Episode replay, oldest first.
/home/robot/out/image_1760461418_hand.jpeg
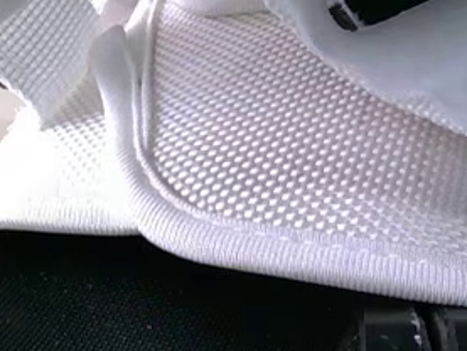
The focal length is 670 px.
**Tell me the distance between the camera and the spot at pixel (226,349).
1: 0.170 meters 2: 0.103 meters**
2

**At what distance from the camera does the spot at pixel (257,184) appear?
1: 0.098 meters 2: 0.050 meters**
1

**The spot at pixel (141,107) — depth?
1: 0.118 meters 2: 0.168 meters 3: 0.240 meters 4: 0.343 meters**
1

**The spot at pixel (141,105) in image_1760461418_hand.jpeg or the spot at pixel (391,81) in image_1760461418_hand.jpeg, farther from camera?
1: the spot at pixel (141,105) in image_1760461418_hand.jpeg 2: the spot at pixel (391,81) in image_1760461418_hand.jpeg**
1

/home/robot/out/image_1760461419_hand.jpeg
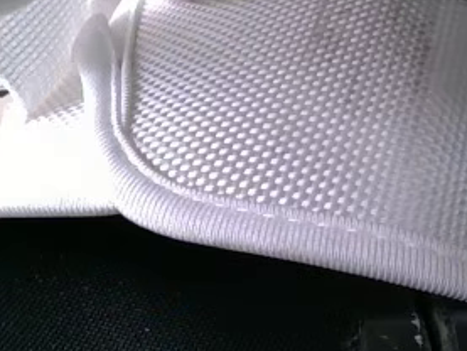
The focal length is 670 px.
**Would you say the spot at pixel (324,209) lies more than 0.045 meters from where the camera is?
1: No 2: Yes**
2

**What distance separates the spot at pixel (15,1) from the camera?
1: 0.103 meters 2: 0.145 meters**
1

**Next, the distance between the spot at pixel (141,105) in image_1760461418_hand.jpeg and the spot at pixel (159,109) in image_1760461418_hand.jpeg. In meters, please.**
0.004 meters

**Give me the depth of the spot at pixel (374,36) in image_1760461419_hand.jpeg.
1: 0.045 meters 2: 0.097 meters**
2

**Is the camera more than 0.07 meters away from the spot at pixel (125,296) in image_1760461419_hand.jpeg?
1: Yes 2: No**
1

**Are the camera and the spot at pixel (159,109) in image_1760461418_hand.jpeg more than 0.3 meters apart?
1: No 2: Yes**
1

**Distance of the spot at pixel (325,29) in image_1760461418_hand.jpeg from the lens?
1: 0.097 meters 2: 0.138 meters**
1

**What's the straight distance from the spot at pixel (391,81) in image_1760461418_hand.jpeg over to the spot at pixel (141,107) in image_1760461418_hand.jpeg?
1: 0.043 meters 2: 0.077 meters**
1

